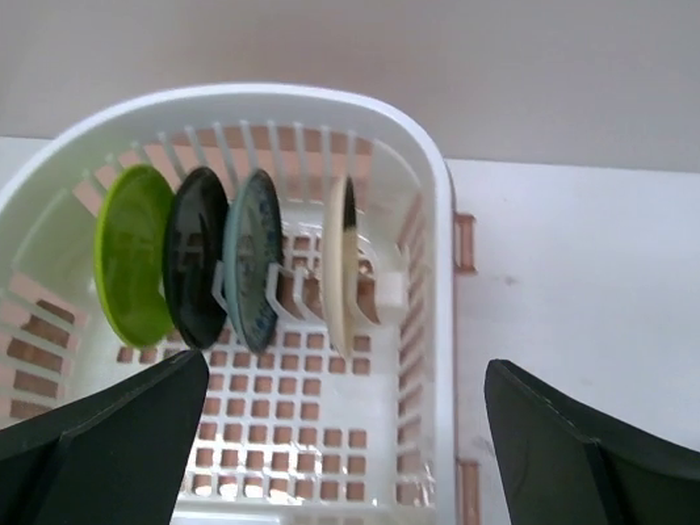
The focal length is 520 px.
How much space is there between your fingertips and the lime green plate near <134, 211>?
Answer: 31.5 cm
